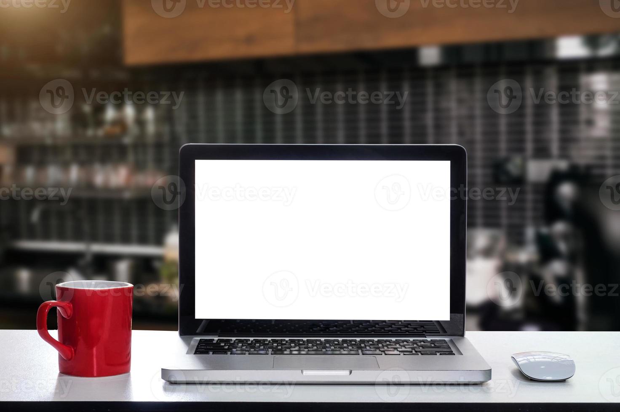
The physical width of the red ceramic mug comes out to 3.7 inches.
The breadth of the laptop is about 12.8 inches.
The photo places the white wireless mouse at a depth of 32.9 inches.
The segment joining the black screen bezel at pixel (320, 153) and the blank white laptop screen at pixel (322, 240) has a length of 4.0 inches.
